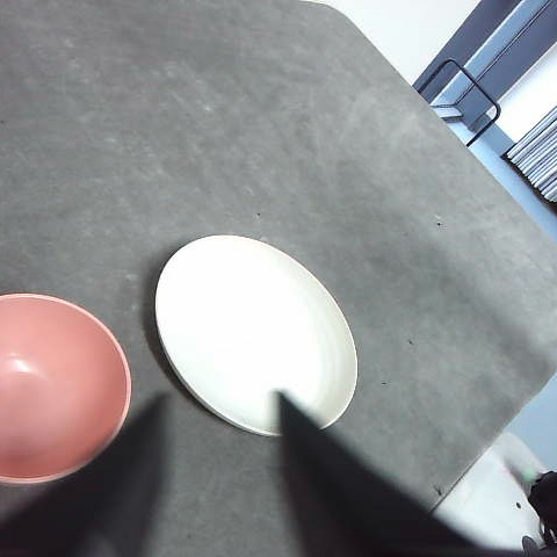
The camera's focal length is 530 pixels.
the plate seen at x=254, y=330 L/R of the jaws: right
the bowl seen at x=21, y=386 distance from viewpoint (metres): 0.35
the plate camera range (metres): 0.48
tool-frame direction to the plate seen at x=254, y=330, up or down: down
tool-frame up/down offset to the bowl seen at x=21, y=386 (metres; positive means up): -0.12
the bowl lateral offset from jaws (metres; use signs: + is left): 0.14
